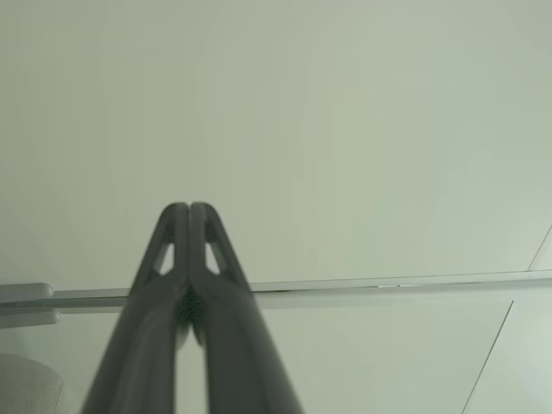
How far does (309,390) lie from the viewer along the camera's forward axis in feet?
3.817

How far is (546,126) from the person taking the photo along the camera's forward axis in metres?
0.804

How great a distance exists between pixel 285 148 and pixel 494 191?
1.312 feet

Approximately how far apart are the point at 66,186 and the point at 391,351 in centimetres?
82.1

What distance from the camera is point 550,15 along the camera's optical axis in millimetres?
689

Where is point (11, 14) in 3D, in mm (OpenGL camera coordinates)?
(-366, 271, -553)

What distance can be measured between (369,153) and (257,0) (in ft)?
1.053

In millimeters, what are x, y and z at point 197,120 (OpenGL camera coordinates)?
(-126, 141, -699)

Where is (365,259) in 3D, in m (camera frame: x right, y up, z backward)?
(0.176, -0.104, -0.938)

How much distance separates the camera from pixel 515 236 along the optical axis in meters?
0.950

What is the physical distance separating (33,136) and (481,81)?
0.717 metres

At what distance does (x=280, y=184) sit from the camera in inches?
31.47

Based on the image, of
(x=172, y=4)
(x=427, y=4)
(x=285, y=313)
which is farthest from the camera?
(x=285, y=313)

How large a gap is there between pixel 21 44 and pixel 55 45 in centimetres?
5.0

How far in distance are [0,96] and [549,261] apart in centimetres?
109.3

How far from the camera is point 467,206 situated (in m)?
0.889

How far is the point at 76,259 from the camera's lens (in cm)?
82.9

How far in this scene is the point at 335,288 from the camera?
0.980 metres

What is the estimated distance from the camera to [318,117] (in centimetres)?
73.2

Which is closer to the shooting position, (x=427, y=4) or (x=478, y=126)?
(x=427, y=4)

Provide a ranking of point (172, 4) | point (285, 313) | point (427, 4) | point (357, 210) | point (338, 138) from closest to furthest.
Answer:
point (172, 4)
point (427, 4)
point (338, 138)
point (357, 210)
point (285, 313)

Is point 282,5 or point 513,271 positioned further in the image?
point 513,271

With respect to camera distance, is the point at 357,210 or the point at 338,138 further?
the point at 357,210
